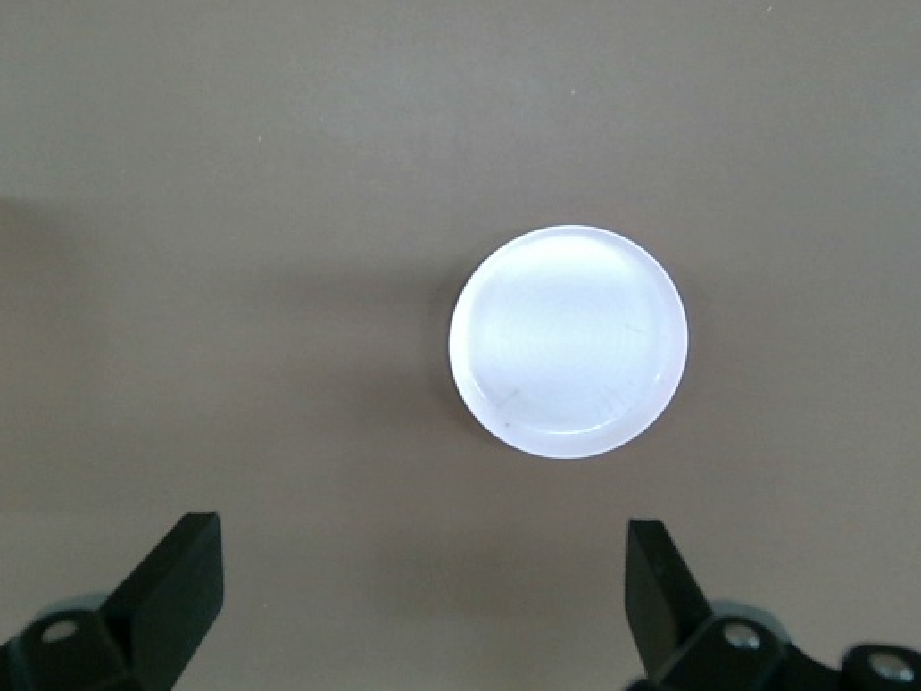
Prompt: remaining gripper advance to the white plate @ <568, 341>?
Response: 38.3 cm along the approach axis.

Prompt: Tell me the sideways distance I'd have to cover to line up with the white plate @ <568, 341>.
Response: Roughly 8.8 cm to the right.

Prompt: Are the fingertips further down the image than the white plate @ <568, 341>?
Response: Yes.

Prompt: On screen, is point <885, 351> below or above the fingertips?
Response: In the photo, point <885, 351> is above the fingertips.

